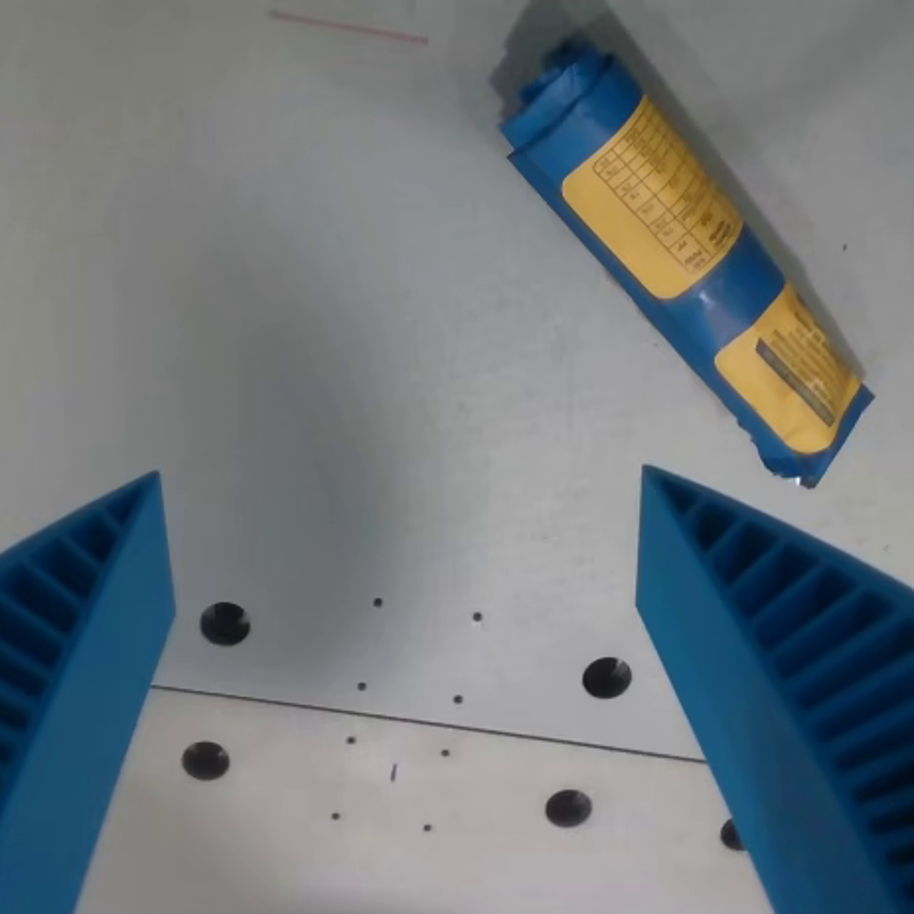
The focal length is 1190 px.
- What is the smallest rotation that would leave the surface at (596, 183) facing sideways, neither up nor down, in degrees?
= 71
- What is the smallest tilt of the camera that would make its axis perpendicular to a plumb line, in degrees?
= 67
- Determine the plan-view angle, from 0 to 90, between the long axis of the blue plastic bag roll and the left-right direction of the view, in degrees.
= 49
